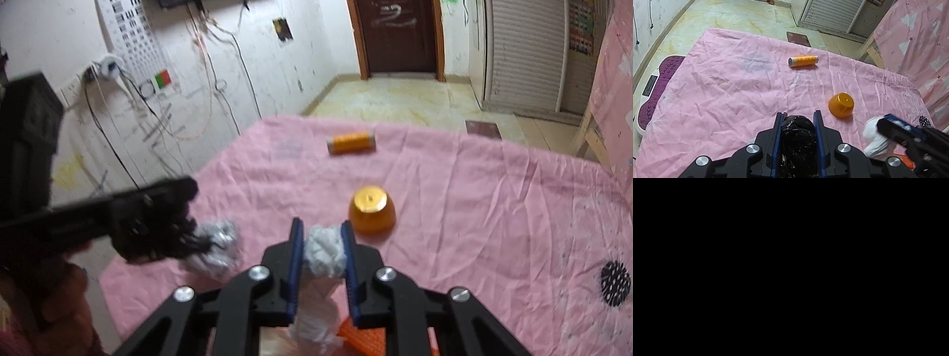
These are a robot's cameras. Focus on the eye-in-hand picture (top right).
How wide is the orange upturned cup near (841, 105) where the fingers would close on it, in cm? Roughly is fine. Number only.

4

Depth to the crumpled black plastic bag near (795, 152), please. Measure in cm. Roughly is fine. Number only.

10

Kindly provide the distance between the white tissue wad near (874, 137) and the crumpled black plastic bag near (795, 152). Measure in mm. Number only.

110

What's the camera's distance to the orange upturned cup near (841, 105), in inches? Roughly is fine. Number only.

9

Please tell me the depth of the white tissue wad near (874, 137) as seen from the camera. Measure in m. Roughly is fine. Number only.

0.16

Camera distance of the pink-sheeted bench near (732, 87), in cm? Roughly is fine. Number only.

22

